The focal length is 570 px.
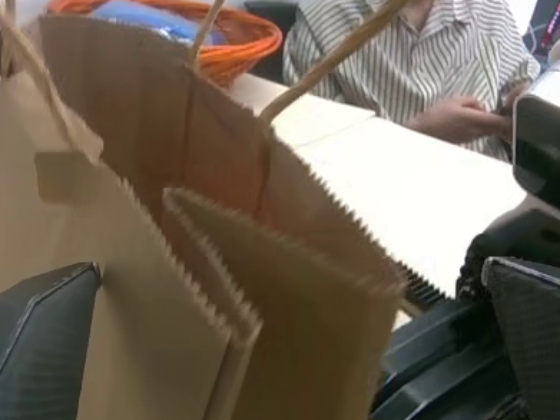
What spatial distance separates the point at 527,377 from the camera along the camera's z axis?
9.1 centimetres

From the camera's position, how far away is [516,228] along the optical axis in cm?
17.3

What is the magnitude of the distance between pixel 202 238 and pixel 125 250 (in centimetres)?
1.4

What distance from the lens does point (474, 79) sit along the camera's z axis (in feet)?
3.24

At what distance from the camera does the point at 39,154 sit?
0.389ft

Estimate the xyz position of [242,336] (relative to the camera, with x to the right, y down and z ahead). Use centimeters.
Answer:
(-0.5, 1.7, 7.8)

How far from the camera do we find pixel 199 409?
84 millimetres

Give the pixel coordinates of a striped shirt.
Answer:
[417, 49]

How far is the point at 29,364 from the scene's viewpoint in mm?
66

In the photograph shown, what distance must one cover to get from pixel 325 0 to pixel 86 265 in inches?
38.18

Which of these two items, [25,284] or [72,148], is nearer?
[25,284]

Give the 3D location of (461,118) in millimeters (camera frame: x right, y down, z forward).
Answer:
(291, -147, 946)

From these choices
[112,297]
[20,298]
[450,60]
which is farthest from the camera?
[450,60]

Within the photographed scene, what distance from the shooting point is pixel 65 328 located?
3.11 inches

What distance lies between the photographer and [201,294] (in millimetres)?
82

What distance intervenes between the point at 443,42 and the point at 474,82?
0.09 m

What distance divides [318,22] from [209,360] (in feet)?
3.15

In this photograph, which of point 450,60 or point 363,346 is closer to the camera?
point 363,346
